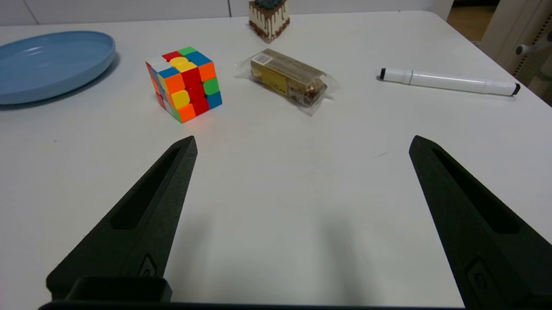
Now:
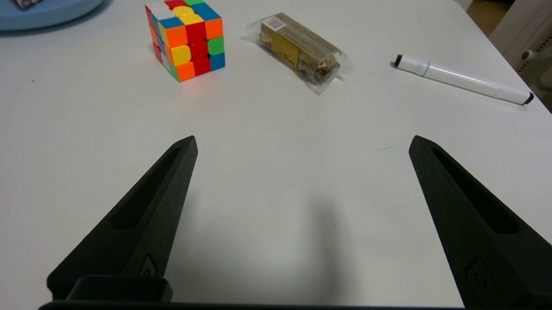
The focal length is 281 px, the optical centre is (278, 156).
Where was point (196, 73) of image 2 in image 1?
[196, 113]
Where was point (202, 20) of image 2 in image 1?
[195, 66]
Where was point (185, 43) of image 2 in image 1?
[183, 88]
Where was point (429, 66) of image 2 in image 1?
[413, 74]
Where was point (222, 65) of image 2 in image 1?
[219, 103]
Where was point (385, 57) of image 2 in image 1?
[371, 72]
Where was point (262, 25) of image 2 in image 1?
[251, 62]
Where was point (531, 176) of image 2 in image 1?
[531, 162]
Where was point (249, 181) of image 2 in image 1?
[252, 203]
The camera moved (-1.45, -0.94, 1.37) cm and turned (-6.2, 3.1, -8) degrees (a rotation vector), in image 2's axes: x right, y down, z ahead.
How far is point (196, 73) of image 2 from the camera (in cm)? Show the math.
Match in image 1: (196, 113)
Lens distortion: small
With the camera's turn undone = (196, 113) rotated by (6.2, -3.1, 8) degrees = (186, 68)
Disparity in x = 186 - 196 = -10 px
Pixels from centre = 186 - 278 = -92 px
Depth = (focal length * move right - pixels from centre * move ahead) / disparity = (281 * (-1.45) - (-92) * 1.37) / (-10) = (-407.45 - (-126.04)) / (-10) = -281.41 / (-10) = 28.1 cm
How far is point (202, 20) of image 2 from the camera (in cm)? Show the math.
Match in image 1: (195, 66)
Lens distortion: small
With the camera's turn undone = (195, 66) rotated by (6.2, -3.1, 8) degrees = (191, 17)
Disparity in x = 191 - 202 = -11 px
Pixels from centre = 191 - 278 = -87 px
Depth = (focal length * move right - pixels from centre * move ahead) / disparity = (281 * (-1.45) - (-87) * 1.37) / (-11) = (-407.45 - (-119.19)) / (-11) = -288.26 / (-11) = 26.2 cm
